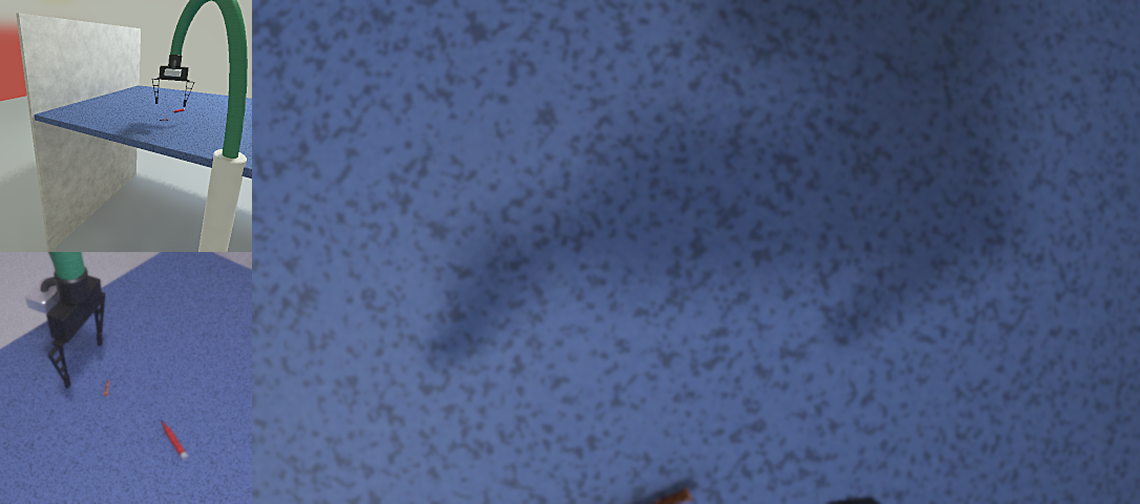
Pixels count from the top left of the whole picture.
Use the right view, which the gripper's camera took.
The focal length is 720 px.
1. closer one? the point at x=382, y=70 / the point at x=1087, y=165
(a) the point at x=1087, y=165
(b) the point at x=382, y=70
(b)
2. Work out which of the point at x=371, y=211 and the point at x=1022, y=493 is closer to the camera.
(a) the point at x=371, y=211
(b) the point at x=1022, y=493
(a)
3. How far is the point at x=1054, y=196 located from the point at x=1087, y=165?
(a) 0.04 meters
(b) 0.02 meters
(b)
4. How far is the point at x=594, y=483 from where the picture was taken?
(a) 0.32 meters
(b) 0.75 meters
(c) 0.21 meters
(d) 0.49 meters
(c)
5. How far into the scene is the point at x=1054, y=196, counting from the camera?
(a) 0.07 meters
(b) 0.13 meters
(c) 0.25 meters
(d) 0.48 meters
(c)
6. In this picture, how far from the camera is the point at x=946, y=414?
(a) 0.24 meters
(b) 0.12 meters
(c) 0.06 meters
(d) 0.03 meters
(a)
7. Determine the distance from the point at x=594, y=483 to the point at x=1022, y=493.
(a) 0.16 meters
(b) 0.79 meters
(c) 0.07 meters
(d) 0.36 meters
(a)
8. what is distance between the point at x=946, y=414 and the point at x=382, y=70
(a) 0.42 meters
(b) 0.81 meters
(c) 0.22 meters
(c)
